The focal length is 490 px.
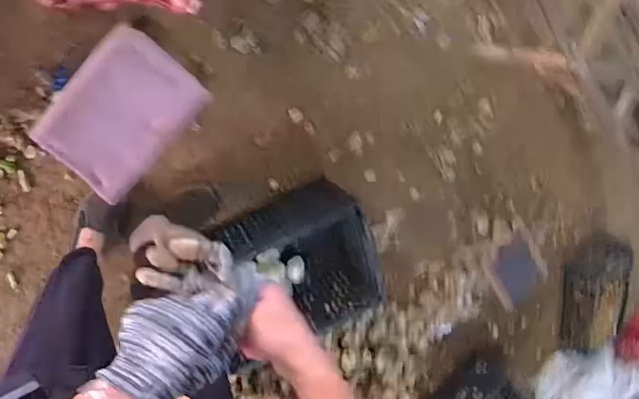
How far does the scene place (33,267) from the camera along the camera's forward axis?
3.606ft

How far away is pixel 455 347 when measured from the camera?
5.695 feet

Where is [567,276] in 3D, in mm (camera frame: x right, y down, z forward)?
(1110, 328, 1925)

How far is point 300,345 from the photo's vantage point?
1.378 feet

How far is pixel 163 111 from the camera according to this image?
92.1 centimetres

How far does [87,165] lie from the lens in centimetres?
87.8

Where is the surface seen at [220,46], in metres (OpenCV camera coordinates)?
(-0.227, -0.370, 1.130)

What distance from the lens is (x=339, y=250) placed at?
4.203ft

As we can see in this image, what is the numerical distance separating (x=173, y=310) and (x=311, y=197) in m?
0.825

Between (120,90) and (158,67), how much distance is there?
0.296 feet

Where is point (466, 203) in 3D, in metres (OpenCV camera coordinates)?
(0.494, 0.017, 1.582)

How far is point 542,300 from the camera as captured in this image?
1.953 metres

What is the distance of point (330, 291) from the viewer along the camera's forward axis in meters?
1.364

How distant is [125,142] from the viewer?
0.898m
